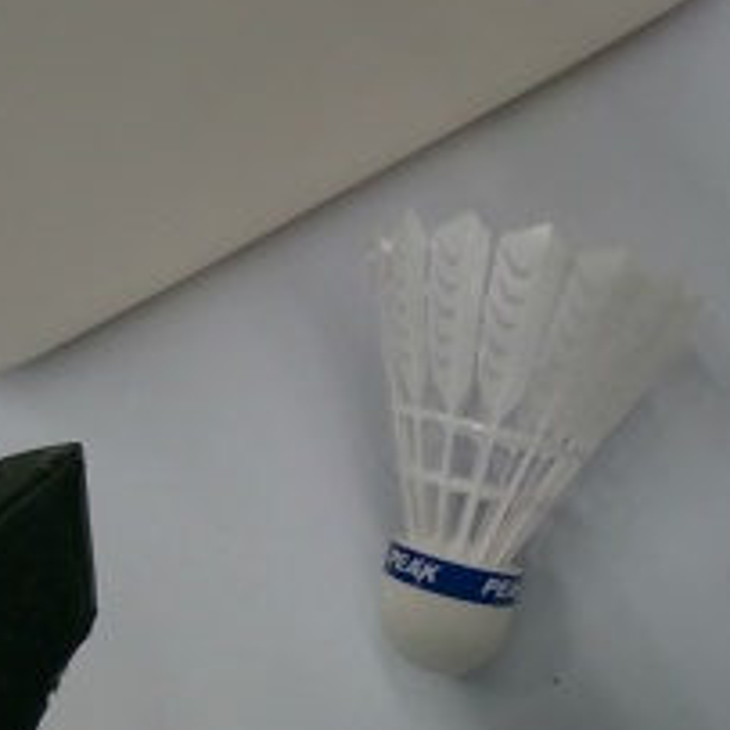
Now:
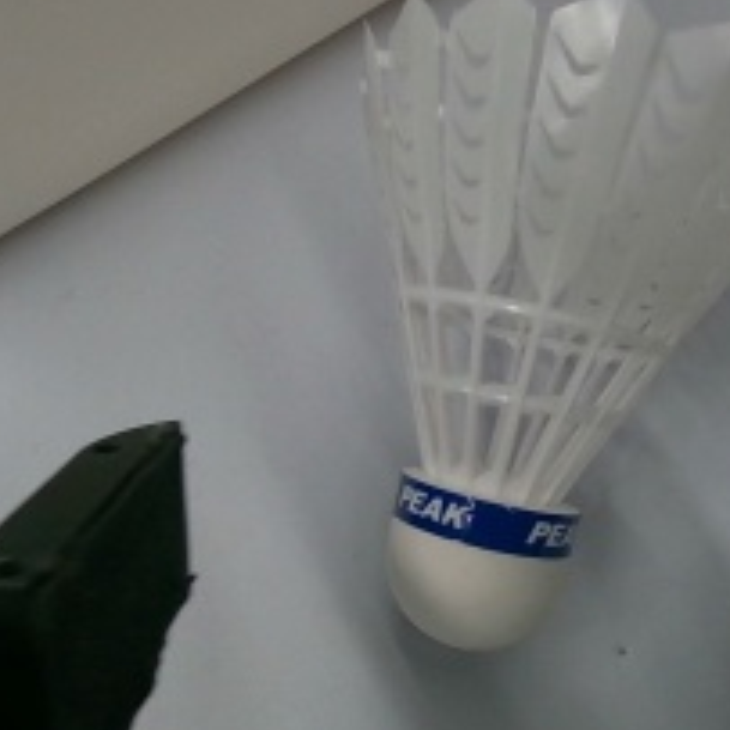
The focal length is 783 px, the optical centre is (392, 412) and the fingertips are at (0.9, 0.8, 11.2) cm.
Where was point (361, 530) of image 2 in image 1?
[357, 582]
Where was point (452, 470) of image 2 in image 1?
[428, 538]
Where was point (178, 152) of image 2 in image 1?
[215, 276]
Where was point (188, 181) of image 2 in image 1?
[223, 300]
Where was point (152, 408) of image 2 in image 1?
[189, 483]
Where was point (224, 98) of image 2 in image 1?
[257, 240]
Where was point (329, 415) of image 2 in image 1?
[332, 492]
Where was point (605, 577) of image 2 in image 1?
[544, 622]
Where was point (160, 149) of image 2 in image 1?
[201, 273]
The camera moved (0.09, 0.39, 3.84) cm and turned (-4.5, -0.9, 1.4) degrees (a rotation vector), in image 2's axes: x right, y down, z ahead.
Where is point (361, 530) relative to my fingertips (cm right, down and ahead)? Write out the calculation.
In image 1: (357, 582)
Lens distortion: small
With the camera's turn undone = (357, 582) rotated by (4.5, 0.9, -1.4) degrees = (373, 519)
Disparity in x = 373 - 361 = 12 px
Pixels from centre = 373 - 392 = -19 px
Depth = (focal length * move right - pixels from centre * move ahead) / disparity = (783 * 0.09 - (-19) * 3.84) / 12 = (70.47 - (-72.96)) / 12 = 143.43 / 12 = 12.0 cm
Right of the camera = (x - centre x) * depth / focal length = (361 - 392) * 12.0 / 783 = -0.5 cm
Down from the camera = (y - centre y) * depth / focal length = (530 - 412) * 12.0 / 783 = 1.8 cm
Offset = (right, down, depth) - fingertips = (-0.5, 1.8, 12.0) - (0.9, 0.8, 11.2) = (-1.4, 1.0, 0.8) cm
Between the fingers? maybe
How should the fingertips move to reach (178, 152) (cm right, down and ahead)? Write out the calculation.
In image 1: (215, 276)
Lens distortion: small
With the camera's turn undone = (215, 276) rotated by (4.5, 0.9, -1.4) degrees = (221, 217)
Disparity in y = 217 - 152 = 65 px
Pixels from centre = 217 - 412 = -195 px
Depth = (focal length * move down - pixels from centre * move ahead) / disparity = (783 * 0.39 - (-195) * 3.84) / 65 = (305.37 - (-748.8)) / 65 = 1054.17 / 65 = 16.2 cm
Right of the camera = (x - centre x) * depth / focal length = (178 - 392) * 16.2 / 783 = -4.4 cm
Down from the camera = (y - centre y) * depth / focal length = (152 - 412) * 16.2 / 783 = -5.4 cm
Offset = (right, down, depth) - fingertips = (-4.4, -5.4, 16.2) - (0.9, 0.8, 11.2) = (-5.3, -6.2, 5.0) cm
Between the fingers? no
